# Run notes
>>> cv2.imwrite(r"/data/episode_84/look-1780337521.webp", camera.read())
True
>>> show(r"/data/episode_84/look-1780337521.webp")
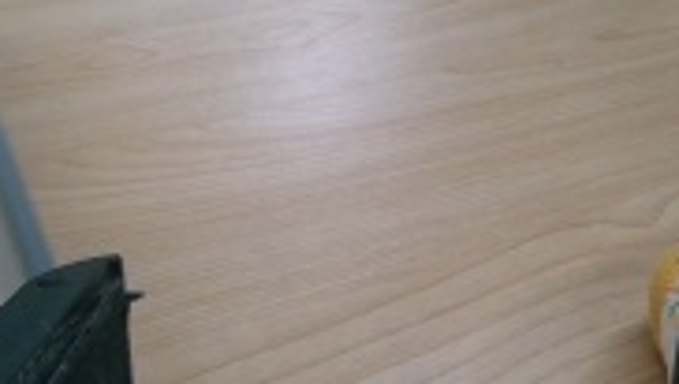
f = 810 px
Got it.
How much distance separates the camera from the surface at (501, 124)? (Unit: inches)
13.6
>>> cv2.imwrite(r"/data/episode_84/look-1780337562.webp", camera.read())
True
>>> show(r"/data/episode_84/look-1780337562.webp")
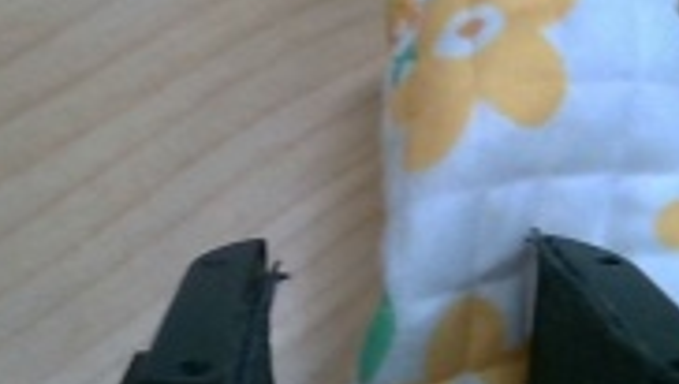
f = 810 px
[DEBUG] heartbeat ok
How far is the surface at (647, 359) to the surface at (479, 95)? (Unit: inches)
1.4
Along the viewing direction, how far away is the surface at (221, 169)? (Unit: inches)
5.9
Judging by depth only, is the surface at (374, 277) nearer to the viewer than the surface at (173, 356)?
No
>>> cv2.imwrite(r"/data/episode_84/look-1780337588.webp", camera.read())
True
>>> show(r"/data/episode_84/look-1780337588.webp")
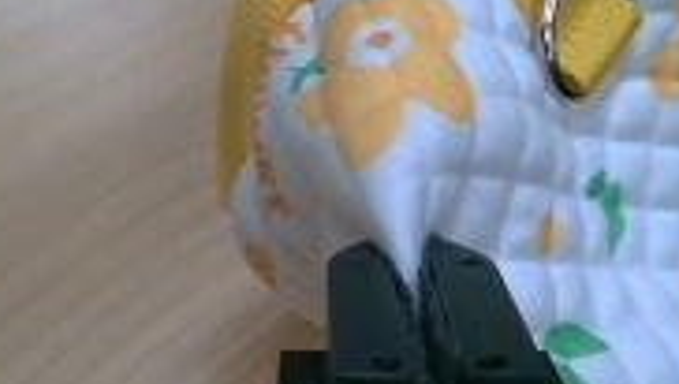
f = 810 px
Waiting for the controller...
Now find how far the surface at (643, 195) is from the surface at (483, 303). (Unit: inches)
2.9
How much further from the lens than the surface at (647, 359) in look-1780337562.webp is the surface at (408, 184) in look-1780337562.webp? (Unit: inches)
1.0
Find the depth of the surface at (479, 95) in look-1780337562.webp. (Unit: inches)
3.6
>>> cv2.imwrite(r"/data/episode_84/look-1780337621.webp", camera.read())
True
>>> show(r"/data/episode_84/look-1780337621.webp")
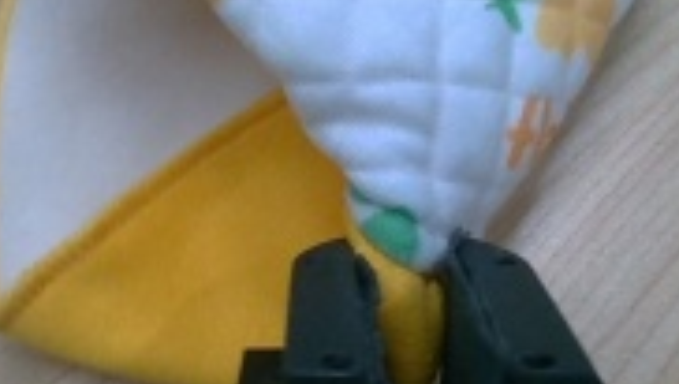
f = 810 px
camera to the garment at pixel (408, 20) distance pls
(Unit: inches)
3.5
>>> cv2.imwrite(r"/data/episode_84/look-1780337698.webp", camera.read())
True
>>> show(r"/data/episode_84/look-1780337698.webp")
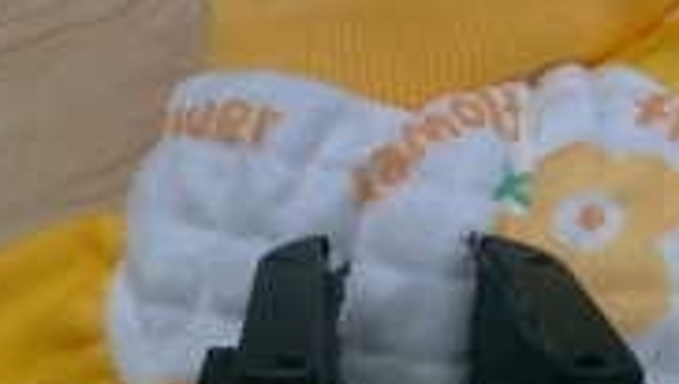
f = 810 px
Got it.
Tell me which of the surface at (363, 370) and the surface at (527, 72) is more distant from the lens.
surface at (527, 72)
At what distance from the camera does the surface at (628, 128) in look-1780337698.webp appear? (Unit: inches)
4.6
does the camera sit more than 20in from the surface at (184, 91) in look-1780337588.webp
No
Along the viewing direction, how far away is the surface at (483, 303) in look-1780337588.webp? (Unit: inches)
3.3
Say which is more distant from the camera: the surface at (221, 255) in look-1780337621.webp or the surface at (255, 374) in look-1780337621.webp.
surface at (221, 255) in look-1780337621.webp
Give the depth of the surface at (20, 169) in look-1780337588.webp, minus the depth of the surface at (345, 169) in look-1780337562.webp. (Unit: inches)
3.3
